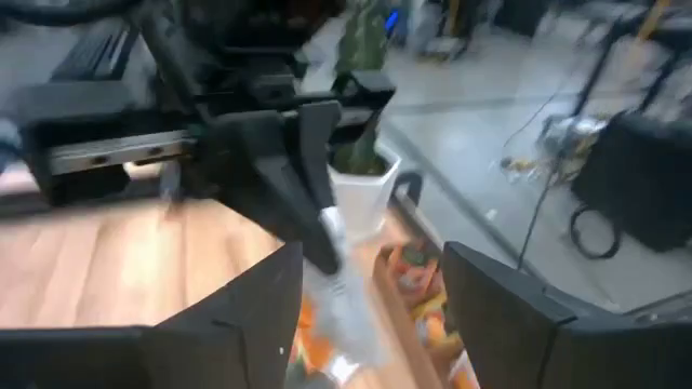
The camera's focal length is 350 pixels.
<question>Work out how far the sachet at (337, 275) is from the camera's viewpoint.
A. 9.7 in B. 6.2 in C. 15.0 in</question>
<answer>B</answer>
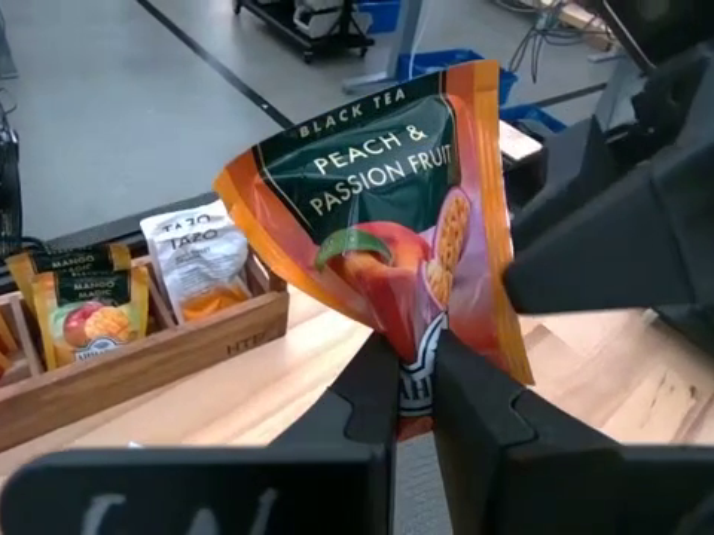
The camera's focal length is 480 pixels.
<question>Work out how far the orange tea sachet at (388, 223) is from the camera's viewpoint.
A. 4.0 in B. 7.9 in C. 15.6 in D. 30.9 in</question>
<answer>A</answer>
